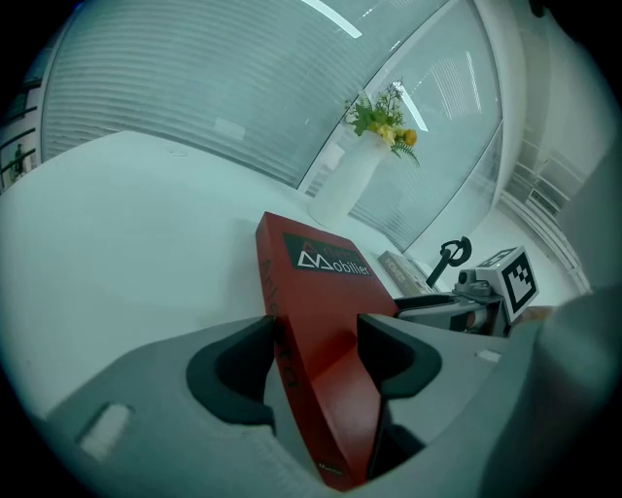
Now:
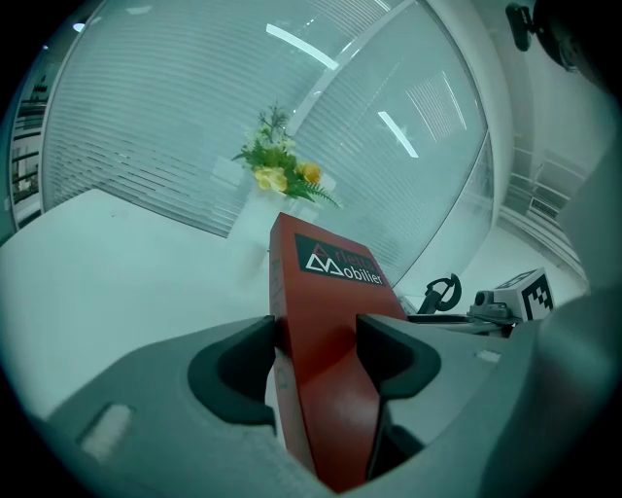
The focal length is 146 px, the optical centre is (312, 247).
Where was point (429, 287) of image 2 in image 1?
[442, 247]
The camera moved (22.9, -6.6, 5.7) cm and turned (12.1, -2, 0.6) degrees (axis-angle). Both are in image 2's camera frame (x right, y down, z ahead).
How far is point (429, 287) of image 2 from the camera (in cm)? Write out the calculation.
Same point in image 1: (442, 247)
Lens distortion: too large to triangulate
Depth by eye ≈ 61.4 cm
